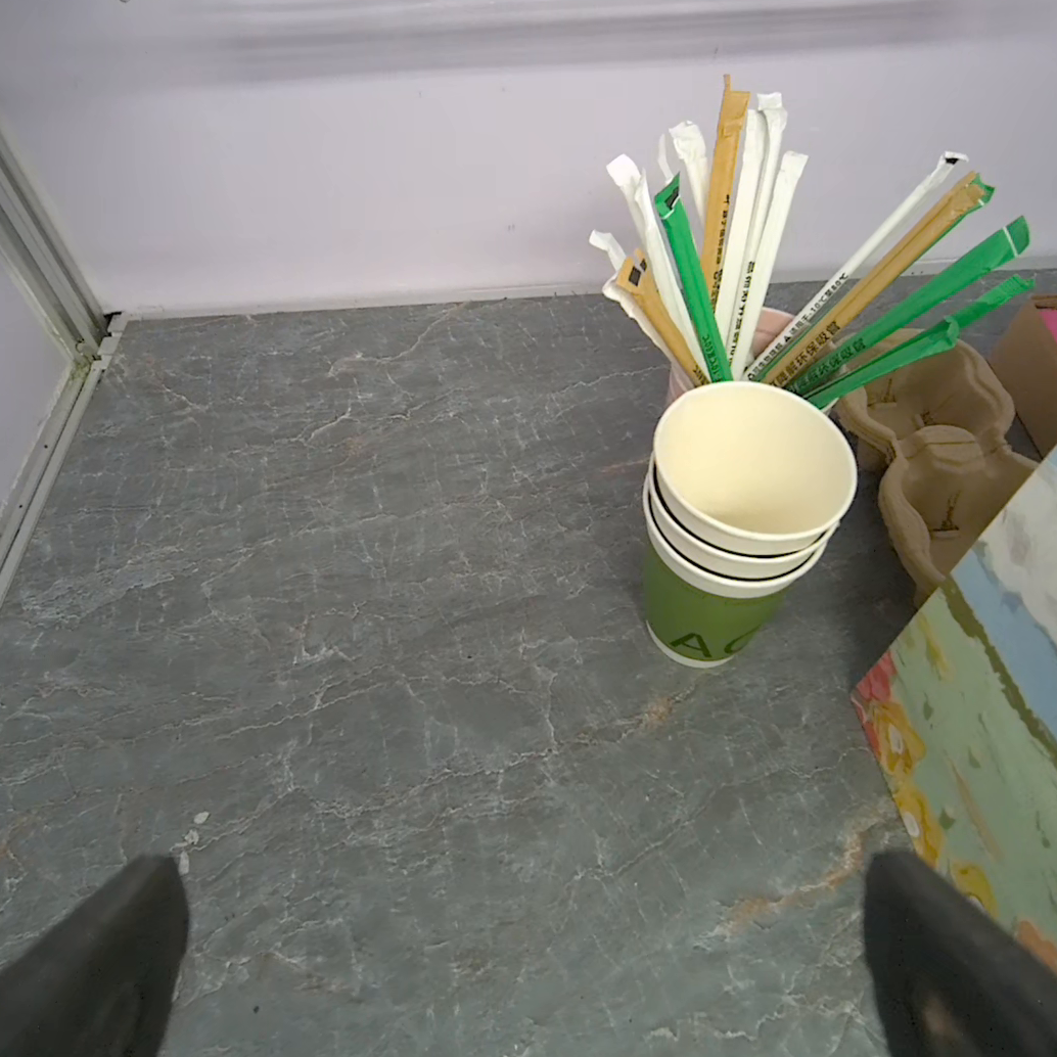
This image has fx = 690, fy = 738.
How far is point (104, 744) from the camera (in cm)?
39.6
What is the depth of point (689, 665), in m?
0.409
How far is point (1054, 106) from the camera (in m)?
0.552
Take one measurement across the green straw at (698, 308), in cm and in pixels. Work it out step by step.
Physical size ≈ 9.8 cm
Edges: (665, 185), (718, 380)
Size in pixels = √((718 - 665)² + (380 - 185)²) = 202 px
